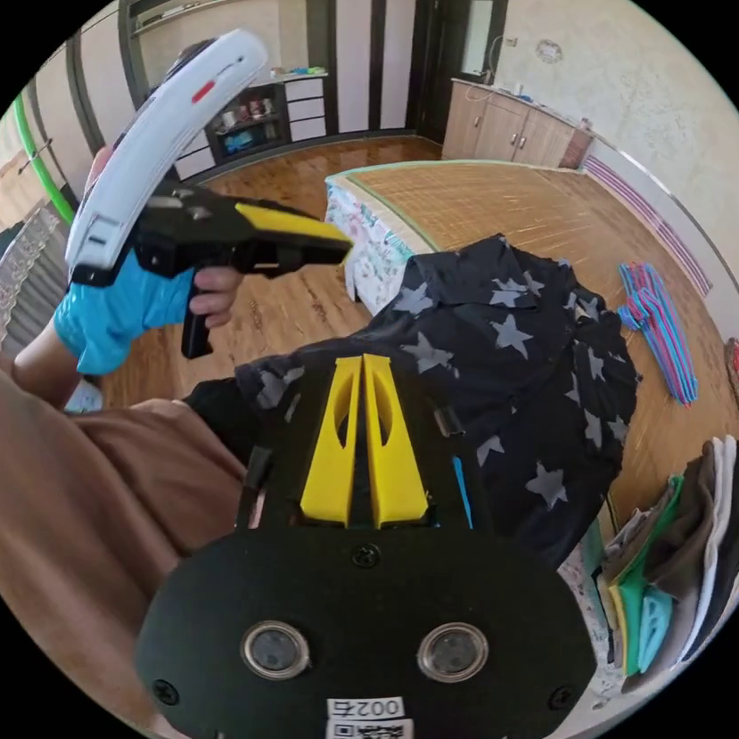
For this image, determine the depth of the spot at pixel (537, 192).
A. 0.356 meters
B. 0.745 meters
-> B. 0.745 meters
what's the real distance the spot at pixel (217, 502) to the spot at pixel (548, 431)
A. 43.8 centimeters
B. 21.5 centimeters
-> A. 43.8 centimeters
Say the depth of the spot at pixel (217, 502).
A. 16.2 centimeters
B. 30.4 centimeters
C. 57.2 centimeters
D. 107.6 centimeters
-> A. 16.2 centimeters
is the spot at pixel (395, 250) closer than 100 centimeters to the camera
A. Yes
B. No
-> A. Yes
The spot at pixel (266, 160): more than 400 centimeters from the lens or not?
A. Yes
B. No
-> B. No
